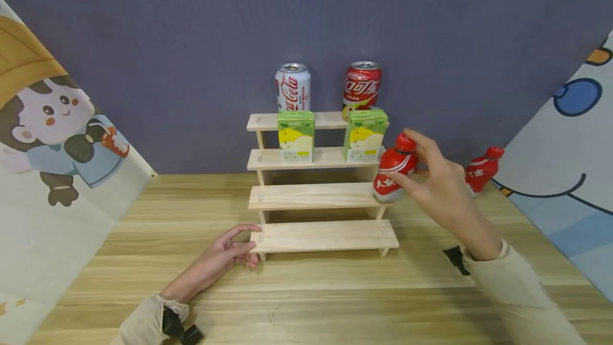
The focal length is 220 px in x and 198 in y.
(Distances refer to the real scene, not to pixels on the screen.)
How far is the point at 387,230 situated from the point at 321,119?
297 millimetres

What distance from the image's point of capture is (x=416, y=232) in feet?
1.669

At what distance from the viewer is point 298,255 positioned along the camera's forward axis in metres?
0.477

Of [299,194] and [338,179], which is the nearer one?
[299,194]

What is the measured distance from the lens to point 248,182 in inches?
25.61

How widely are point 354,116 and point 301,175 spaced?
298 millimetres

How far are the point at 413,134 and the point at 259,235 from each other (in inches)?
13.63

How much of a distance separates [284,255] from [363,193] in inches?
8.76

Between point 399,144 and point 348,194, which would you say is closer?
point 399,144

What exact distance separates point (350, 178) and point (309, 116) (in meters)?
0.301

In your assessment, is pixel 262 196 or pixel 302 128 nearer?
pixel 302 128

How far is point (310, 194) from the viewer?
46.3 centimetres

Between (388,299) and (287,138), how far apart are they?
37.1 cm

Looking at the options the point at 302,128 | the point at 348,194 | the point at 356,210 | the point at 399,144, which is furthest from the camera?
the point at 356,210

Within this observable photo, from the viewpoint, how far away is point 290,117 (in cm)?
38.7

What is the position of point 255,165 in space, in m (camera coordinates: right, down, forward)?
(-0.098, -0.016, 0.449)

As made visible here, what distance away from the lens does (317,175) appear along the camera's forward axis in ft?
2.132

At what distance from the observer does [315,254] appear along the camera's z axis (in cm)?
47.7

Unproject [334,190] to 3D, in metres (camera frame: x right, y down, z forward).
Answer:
(0.064, 0.042, 0.467)

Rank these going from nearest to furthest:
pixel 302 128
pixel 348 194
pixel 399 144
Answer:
pixel 399 144
pixel 302 128
pixel 348 194

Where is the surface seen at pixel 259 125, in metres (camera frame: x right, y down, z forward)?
(-0.091, -0.109, 0.463)

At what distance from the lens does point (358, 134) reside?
41.1cm

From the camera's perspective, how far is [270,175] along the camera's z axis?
0.645 m
